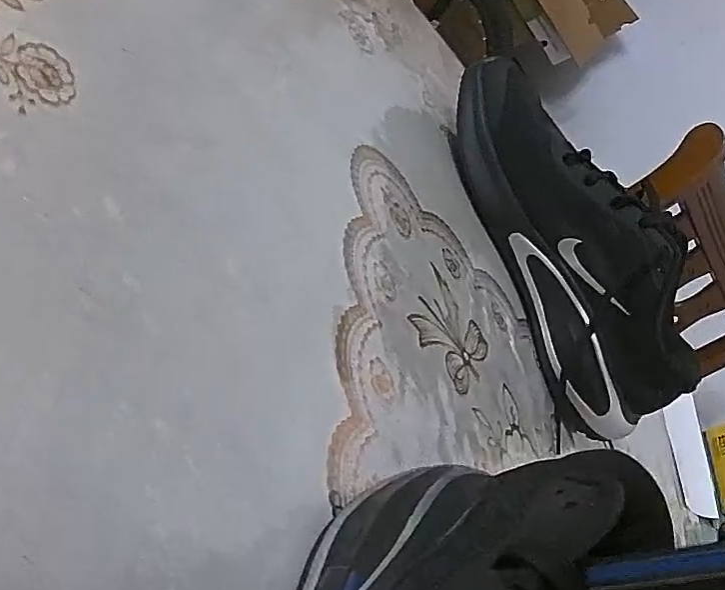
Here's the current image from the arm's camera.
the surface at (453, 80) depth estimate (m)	0.612
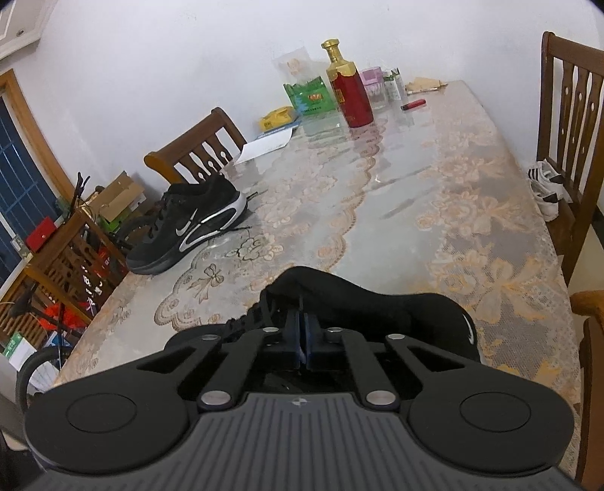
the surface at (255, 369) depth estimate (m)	0.074
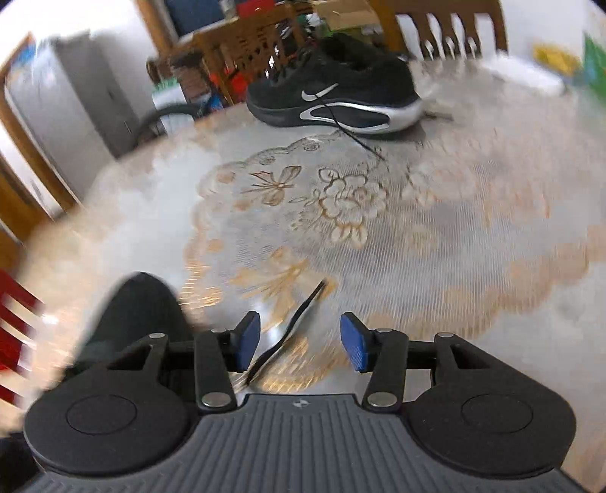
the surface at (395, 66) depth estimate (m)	0.247
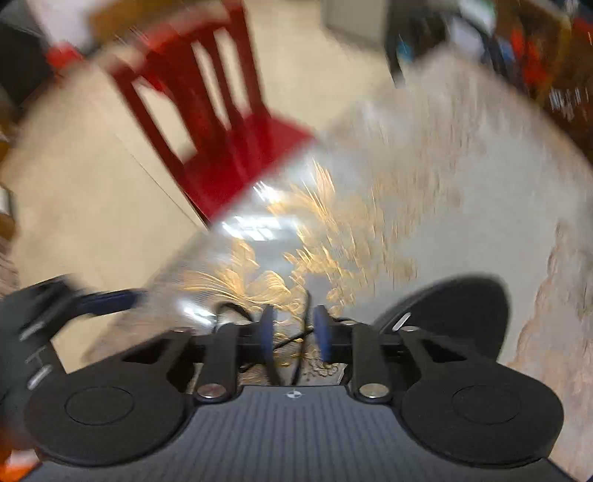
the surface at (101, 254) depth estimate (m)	1.070
